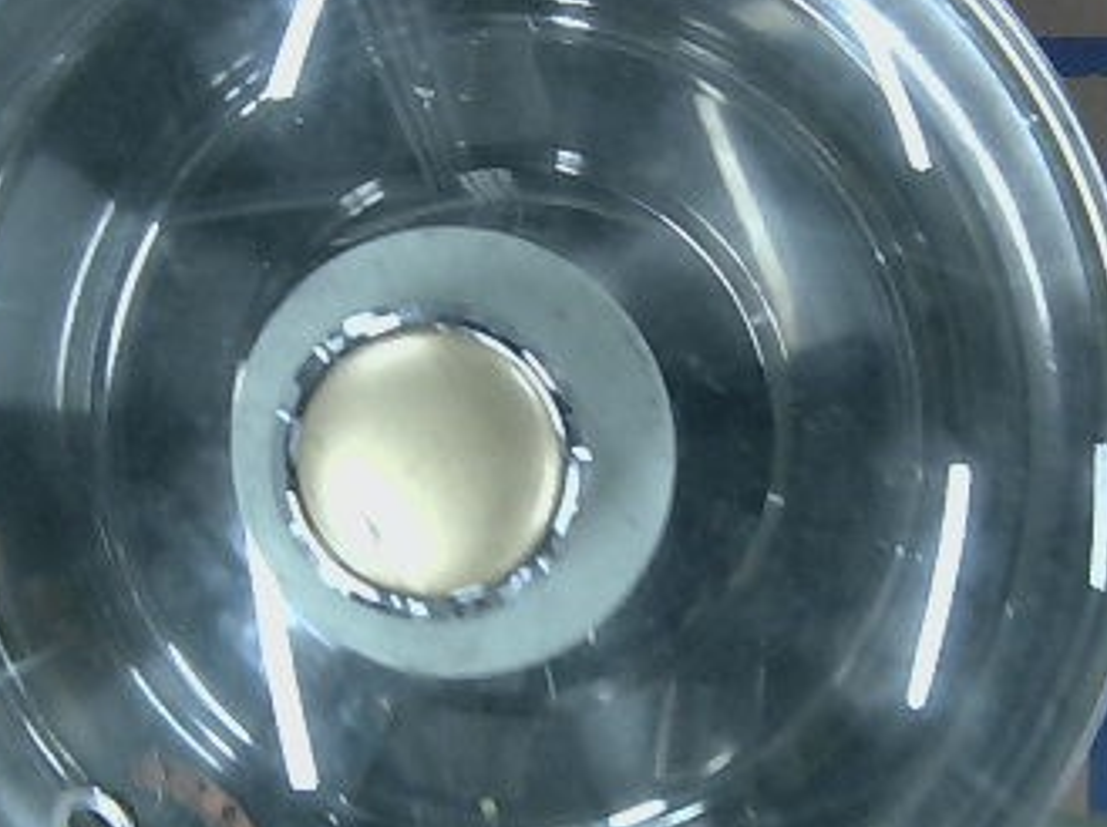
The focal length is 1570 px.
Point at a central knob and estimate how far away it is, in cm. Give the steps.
Location: (432, 452)
Edge pixels: (301, 499), (560, 426)
Apparent span = √((560 - 301)² + (499 - 426)²) = 269 px
Real span ≈ 3.8 cm
Depth = focal length × real span / apparent span = 1570 × 3.8 / 269 = 22.2 cm
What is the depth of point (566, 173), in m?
0.350
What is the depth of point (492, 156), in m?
0.348
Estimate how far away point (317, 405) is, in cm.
21.9
